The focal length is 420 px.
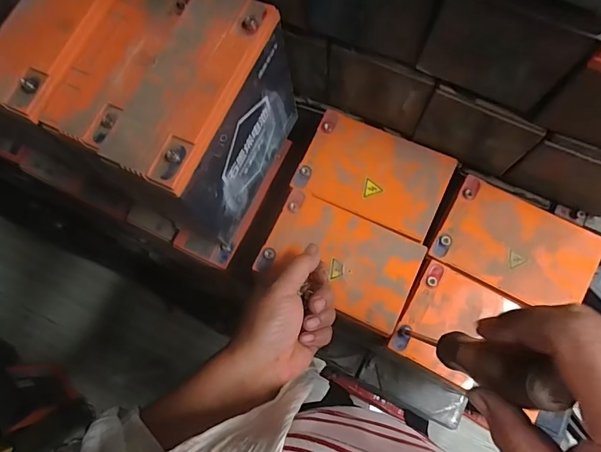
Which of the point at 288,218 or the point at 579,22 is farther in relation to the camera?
the point at 288,218

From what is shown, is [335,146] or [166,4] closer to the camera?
[166,4]

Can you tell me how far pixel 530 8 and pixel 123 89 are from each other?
0.321 meters

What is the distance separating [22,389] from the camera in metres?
1.121

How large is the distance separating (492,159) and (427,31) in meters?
0.164

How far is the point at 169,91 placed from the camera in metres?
0.351

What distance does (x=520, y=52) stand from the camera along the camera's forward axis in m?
0.315

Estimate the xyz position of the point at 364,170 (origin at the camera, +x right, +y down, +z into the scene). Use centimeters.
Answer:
(6.8, -5.8, 45.4)

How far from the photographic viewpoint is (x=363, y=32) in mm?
366

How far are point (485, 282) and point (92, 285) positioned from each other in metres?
1.392

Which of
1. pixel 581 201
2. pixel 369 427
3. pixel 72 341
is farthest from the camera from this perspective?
pixel 72 341

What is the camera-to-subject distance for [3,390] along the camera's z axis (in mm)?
1091

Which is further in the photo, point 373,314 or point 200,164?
point 373,314

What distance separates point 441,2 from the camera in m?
0.305

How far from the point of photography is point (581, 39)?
0.932 ft

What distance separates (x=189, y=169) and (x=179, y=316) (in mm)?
1098

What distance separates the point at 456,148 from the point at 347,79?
0.438 feet

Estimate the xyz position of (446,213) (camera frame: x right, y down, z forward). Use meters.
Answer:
(0.154, -0.013, 0.450)

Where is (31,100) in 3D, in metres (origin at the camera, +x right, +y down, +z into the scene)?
(-0.239, -0.111, 0.366)

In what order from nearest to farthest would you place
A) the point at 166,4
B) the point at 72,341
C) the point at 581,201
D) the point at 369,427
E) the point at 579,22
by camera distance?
1. the point at 579,22
2. the point at 369,427
3. the point at 166,4
4. the point at 581,201
5. the point at 72,341

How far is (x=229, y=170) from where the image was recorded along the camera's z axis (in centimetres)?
40.6

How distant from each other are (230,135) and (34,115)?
173 mm

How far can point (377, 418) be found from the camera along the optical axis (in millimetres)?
358
